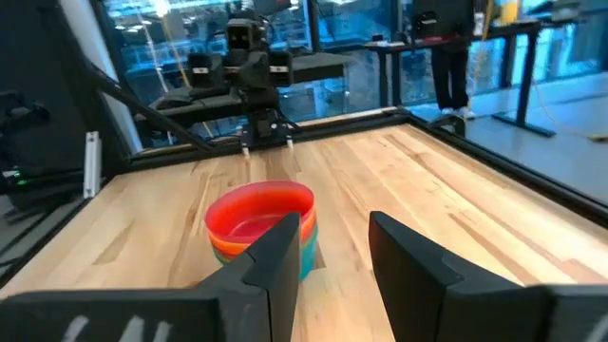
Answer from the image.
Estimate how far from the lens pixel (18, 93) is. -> about 31.3 inches
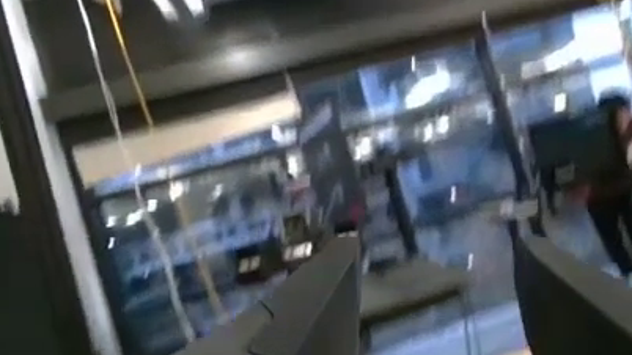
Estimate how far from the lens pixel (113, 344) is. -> about 142.1 inches
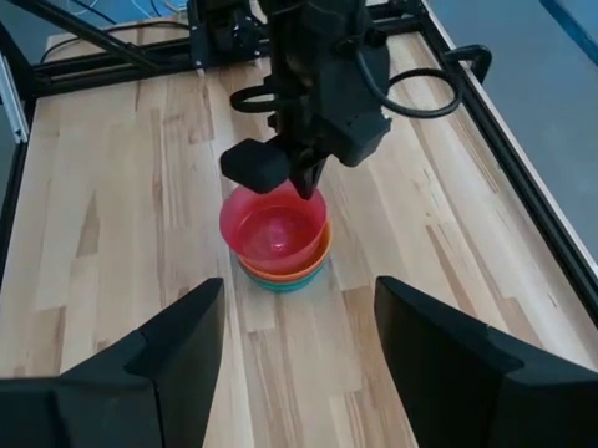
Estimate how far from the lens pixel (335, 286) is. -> about 20.6 inches
